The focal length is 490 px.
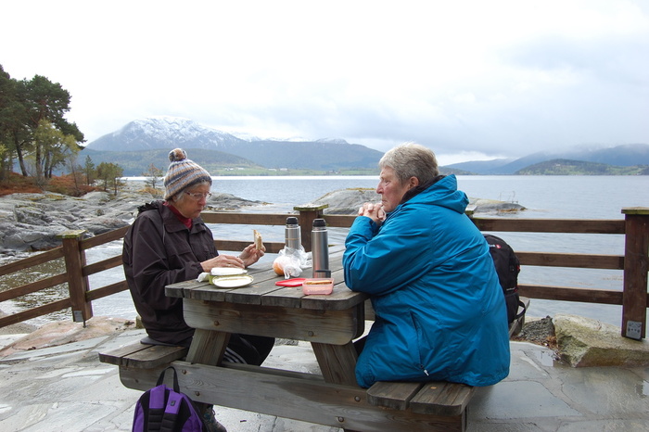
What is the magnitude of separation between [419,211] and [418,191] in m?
0.21

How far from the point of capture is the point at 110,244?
80.1 ft

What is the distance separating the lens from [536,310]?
10023mm

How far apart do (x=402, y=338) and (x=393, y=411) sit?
0.37 metres

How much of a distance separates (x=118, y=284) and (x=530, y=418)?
15.4ft

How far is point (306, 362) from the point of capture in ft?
13.6

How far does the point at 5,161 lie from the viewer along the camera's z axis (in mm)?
42188

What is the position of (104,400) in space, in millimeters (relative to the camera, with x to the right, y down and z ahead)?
(-1589, 1335, 3523)

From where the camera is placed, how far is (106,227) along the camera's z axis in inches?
1180

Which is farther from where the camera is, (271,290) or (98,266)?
(98,266)

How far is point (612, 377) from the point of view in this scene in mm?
3744

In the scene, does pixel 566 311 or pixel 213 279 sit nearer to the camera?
pixel 213 279

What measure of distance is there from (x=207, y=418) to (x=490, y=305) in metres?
1.75

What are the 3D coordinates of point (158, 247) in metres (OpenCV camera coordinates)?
(-0.94, 0.18, 2.77)

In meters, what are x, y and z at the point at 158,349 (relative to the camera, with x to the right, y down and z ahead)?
(-0.93, 0.75, 2.72)

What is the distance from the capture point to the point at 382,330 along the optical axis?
7.23 ft

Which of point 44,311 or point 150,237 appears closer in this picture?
point 150,237

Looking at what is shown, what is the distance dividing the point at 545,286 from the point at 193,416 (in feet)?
12.1

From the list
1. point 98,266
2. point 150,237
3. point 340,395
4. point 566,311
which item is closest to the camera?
point 340,395

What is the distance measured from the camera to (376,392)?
79.1 inches

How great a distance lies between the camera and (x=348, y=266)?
7.27ft

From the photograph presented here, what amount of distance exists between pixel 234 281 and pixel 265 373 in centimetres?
53

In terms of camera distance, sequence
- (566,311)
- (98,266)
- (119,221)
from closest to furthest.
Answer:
(98,266) → (566,311) → (119,221)
